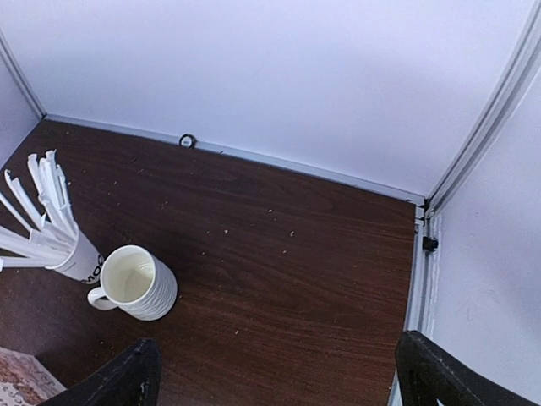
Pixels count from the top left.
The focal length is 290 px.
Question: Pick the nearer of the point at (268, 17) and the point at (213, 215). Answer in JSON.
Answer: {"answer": "point at (268, 17)"}

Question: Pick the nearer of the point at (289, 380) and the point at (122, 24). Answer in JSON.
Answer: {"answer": "point at (289, 380)"}

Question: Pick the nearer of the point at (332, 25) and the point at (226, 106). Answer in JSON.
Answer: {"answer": "point at (332, 25)"}

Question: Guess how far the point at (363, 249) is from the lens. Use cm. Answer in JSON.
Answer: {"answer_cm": 46.7}

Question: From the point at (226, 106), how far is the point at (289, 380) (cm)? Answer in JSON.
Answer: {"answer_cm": 48.4}

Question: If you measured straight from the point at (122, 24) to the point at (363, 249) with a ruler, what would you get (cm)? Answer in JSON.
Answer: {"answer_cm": 61.0}

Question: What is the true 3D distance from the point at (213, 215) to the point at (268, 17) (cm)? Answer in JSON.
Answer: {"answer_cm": 34.3}

